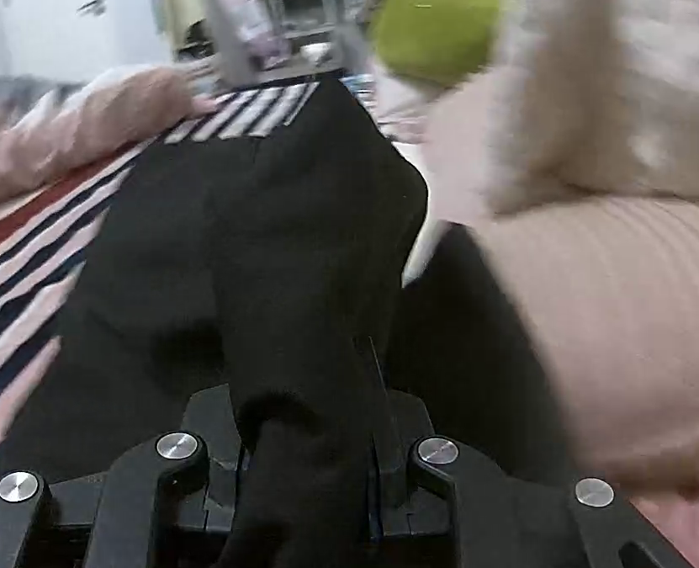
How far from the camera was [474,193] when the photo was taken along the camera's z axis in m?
0.451

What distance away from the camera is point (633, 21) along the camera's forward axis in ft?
0.891

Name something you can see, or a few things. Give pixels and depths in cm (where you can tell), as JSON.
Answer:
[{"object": "black garment", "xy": [278, 255]}, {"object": "beige knit throw", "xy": [690, 70], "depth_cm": 23.8}, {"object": "pink ribbed pillow", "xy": [690, 305], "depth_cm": 22.2}]

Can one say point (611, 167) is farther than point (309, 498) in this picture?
Yes

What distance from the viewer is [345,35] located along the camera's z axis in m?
2.731

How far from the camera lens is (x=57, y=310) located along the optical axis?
47.1cm

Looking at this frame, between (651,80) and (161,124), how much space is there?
103.6cm

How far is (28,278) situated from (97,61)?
10.053 feet

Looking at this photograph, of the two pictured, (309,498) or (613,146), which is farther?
(613,146)

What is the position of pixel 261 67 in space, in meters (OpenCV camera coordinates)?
(-0.345, -0.857, 1.907)

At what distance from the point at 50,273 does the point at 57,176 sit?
441 millimetres

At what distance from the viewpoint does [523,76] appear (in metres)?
0.322

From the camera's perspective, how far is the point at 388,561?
0.072 m

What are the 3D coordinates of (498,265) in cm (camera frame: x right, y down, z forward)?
(9.5, -1.0, 31.9)

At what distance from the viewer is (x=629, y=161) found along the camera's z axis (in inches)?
12.86

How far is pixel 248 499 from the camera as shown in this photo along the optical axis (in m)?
0.073

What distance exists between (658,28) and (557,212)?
14.8 centimetres
